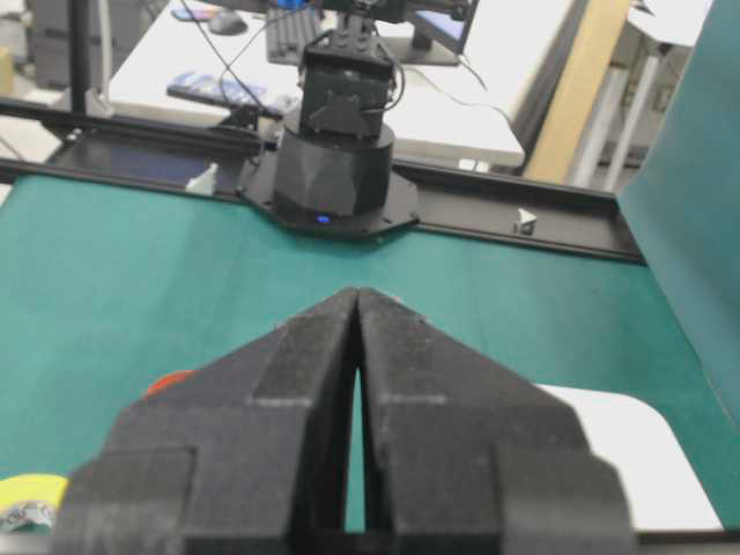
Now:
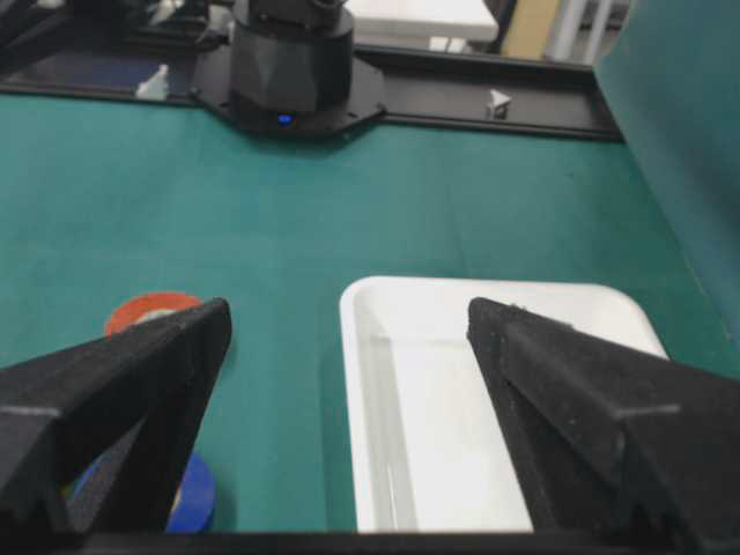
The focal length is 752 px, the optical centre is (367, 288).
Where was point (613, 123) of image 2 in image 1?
[635, 247]
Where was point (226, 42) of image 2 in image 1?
[272, 148]
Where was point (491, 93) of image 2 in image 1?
[519, 211]
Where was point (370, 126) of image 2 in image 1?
[403, 232]
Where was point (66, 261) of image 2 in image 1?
[108, 335]
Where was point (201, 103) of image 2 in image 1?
[246, 200]
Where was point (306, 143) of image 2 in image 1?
[342, 244]
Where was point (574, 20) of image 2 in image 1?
[593, 156]
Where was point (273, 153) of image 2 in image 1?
[310, 250]
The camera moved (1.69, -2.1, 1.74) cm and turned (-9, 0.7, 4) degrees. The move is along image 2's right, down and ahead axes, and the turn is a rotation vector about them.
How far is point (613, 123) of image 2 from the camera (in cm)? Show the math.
In image 1: (635, 247)
Lens distortion: small
Without the rotation = (635, 247) rotated by (9, -0.7, -4) degrees = (623, 108)
Shift in y = 108 - 123 = -15 px
Pixels from centre = 108 - 288 = -180 px
Depth = (focal length × move down - pixels from centre × move ahead) / shift = (752 × (-2.1) - (-180) × 1.74) / (-15) = (-1579.2 - (-313.2)) / (-15) = -1266 / (-15) = 84.4 cm
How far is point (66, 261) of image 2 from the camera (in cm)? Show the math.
In image 1: (108, 335)
Lens distortion: small
Without the rotation = (108, 335) rotated by (9, -0.7, -4) degrees = (97, 235)
Shift in x = 97 - 66 = 31 px
Pixels from centre = 97 - 367 = -270 px
Depth = (focal length × move right - pixels from centre × move ahead) / shift = (752 × 1.69 - (-270) × 1.74) / 31 = (1270.88 - (-469.8)) / 31 = 1740.68 / 31 = 56.2 cm
